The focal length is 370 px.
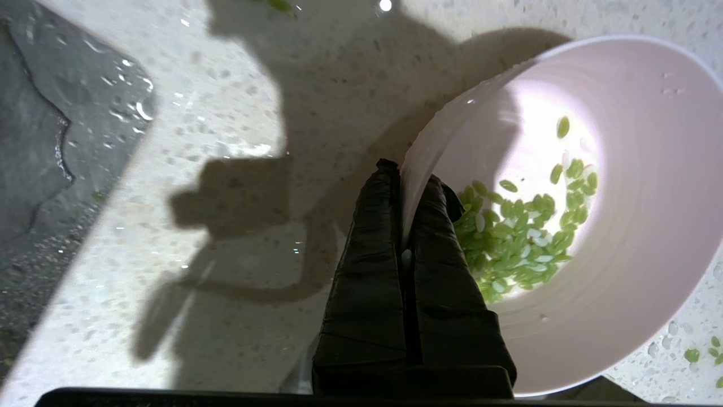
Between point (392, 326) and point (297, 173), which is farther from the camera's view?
point (297, 173)

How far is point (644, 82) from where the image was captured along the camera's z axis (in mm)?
128

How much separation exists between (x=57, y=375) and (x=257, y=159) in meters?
0.13

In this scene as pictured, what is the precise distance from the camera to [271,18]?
13.9 centimetres

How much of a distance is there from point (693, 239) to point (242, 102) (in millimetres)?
183

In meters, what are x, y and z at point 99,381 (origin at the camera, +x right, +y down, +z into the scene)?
(-0.116, 0.076, 0.164)

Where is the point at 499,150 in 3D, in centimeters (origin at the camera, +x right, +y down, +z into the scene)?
(5.8, -2.5, 15.8)

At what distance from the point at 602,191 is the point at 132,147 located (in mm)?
200

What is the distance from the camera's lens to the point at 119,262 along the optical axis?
152 mm

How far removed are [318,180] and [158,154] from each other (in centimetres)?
6.3

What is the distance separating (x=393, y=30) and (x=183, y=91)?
0.277 ft

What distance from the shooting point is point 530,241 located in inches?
6.58

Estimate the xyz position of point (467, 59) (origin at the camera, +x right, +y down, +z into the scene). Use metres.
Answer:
(0.044, -0.063, 0.157)

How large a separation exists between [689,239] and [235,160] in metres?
0.18

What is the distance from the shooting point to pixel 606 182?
16.8 cm

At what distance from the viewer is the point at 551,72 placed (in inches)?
5.52

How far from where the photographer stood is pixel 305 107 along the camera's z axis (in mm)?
151

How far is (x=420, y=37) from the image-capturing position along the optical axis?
0.15m

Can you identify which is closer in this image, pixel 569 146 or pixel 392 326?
pixel 392 326

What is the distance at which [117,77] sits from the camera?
13.4 cm
